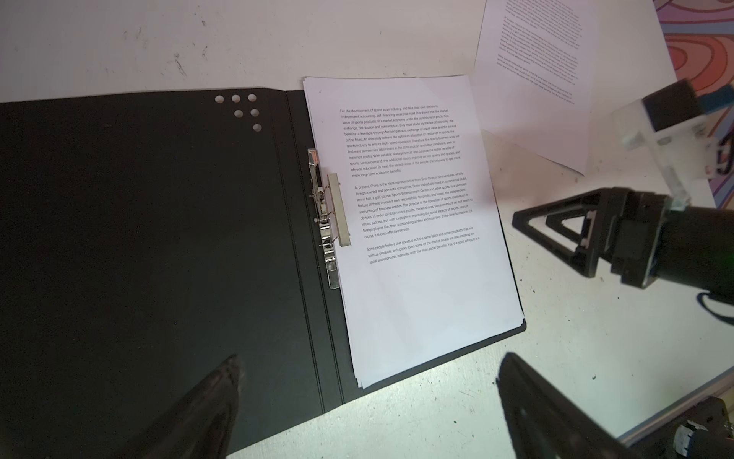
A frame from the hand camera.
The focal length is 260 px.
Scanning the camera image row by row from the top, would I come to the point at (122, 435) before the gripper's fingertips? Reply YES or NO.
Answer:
NO
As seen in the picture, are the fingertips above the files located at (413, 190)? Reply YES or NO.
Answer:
NO
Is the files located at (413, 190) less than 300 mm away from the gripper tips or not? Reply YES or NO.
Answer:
YES
